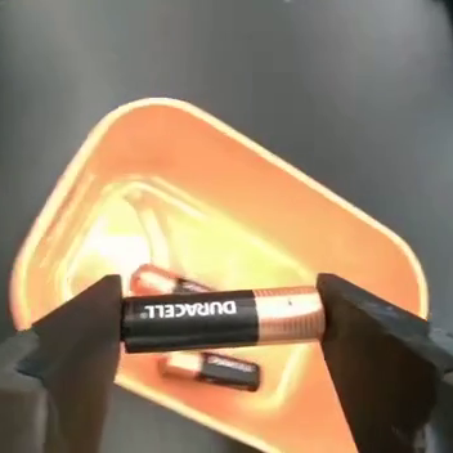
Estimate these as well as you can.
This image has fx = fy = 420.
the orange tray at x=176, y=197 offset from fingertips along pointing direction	12 centimeters.
